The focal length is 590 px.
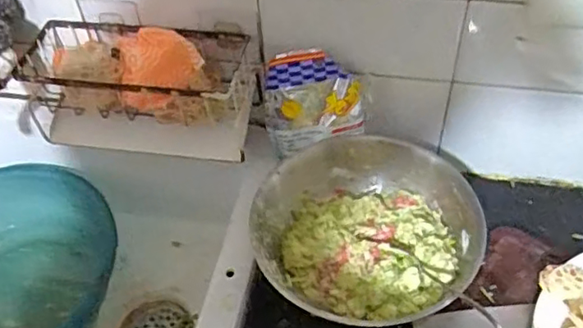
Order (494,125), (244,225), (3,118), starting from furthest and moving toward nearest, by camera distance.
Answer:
(3,118) → (494,125) → (244,225)

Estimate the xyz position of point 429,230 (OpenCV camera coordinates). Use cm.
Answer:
(13.8, 6.6, 59.0)

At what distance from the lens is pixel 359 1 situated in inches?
21.83

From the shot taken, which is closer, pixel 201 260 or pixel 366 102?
pixel 366 102

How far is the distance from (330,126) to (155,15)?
21.9 centimetres

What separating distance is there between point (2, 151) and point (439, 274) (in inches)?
22.83

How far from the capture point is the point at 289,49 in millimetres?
606

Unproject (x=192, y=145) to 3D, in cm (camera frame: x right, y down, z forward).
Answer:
(-10.6, -2.0, 63.5)

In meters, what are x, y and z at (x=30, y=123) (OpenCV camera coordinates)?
(-0.330, -0.051, 0.749)

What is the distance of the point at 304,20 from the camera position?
0.583 m

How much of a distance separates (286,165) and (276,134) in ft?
0.118

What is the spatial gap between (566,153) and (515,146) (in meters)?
0.055

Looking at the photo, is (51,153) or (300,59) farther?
(51,153)

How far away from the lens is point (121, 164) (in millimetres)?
800

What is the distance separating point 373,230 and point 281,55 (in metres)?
0.202

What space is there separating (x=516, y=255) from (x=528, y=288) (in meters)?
0.038

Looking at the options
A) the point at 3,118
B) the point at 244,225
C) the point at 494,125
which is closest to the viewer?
the point at 244,225

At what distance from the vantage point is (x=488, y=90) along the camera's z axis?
0.613m

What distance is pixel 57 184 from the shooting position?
0.793 meters

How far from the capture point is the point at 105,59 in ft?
1.979

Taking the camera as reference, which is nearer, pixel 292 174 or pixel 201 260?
pixel 292 174

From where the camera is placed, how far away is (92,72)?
1.997ft

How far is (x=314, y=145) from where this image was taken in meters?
0.640
